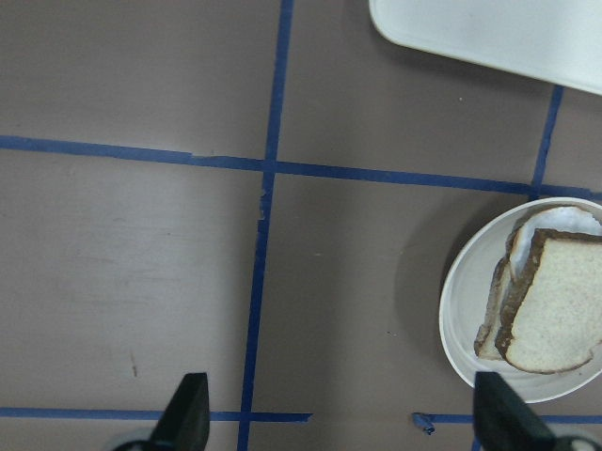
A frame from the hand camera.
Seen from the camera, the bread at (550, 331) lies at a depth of 384 millimetres.
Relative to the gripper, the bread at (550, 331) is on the right.
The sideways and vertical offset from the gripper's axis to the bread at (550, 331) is 204 millimetres right and 59 millimetres down.
